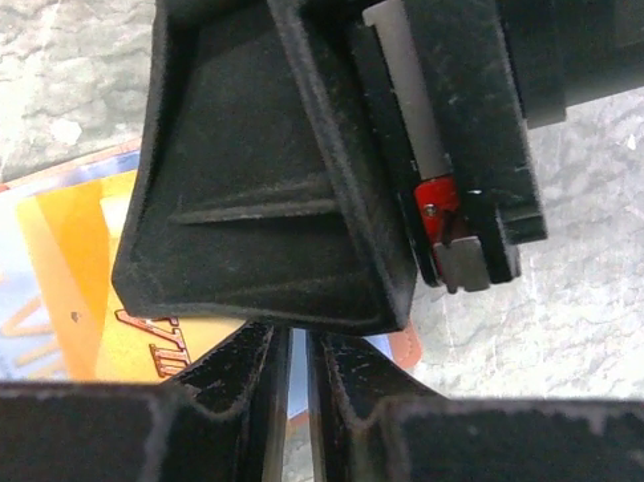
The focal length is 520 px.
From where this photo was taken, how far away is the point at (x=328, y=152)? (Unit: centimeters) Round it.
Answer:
It's about 8 cm away.
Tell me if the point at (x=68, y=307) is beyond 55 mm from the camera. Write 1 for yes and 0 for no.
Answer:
1
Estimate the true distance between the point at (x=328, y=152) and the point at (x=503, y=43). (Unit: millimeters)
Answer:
~27 mm
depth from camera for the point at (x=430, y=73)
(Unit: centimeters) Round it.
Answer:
I'd say 7 cm.
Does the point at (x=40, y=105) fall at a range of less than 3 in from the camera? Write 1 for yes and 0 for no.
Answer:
0
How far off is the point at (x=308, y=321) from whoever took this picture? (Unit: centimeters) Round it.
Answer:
Depth: 10 cm.
